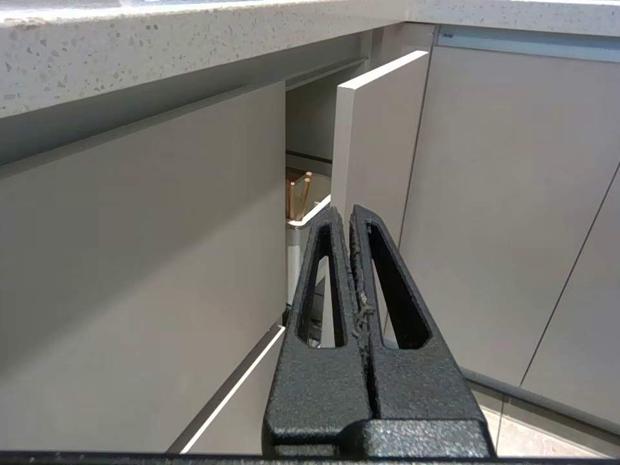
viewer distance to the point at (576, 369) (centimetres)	83.6
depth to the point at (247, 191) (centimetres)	43.1
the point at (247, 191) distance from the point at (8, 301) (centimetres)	24.2
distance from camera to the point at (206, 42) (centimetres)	28.6
